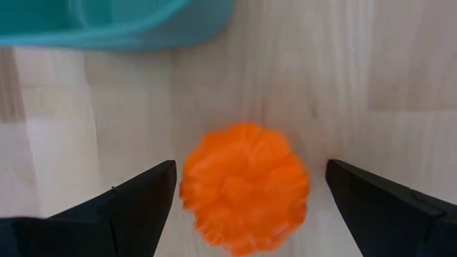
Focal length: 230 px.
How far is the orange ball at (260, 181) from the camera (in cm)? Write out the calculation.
Physical size ≈ 4.5 cm
Endpoints: (194, 216), (302, 160)
Size in the image = sqrt((302 - 194)^2 + (216 - 160)^2) = 122 px
Depth = focal length * physical size / size in the image = 230 * 4.5 / 122 = 8.5 cm
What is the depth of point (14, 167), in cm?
13.6
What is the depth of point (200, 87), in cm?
11.0
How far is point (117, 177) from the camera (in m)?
0.12
